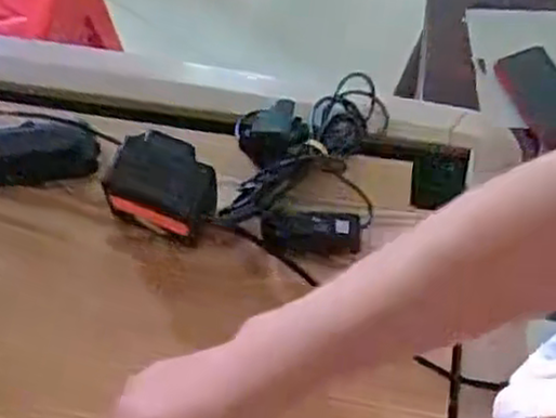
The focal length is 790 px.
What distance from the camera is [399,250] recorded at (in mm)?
418

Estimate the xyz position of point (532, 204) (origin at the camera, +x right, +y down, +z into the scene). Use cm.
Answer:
(12.6, -0.2, 40.8)

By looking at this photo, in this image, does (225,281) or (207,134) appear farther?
(207,134)

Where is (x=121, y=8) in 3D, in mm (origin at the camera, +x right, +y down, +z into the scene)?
(-391, -501, 1968)

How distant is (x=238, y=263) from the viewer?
60.2cm

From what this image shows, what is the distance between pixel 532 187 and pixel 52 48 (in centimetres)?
46.1

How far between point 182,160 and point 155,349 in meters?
0.145

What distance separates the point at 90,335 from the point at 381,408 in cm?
22.5

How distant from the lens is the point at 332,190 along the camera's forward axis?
25.09 inches

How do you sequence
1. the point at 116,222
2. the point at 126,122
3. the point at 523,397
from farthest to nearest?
the point at 126,122, the point at 116,222, the point at 523,397

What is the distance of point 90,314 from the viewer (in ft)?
1.955

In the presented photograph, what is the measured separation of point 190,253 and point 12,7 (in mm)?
506

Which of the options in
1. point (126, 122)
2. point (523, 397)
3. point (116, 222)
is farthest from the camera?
point (126, 122)

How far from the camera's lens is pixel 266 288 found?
602 mm

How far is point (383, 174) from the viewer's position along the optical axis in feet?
2.181

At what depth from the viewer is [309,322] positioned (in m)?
0.414

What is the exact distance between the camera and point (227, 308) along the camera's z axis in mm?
599

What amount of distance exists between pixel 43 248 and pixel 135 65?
0.646 feet

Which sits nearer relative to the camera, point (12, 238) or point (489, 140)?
point (12, 238)

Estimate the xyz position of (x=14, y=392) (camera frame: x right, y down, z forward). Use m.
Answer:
(-0.198, 0.138, 0.572)

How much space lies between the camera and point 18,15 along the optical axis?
3.062ft

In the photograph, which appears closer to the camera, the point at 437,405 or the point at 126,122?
the point at 437,405
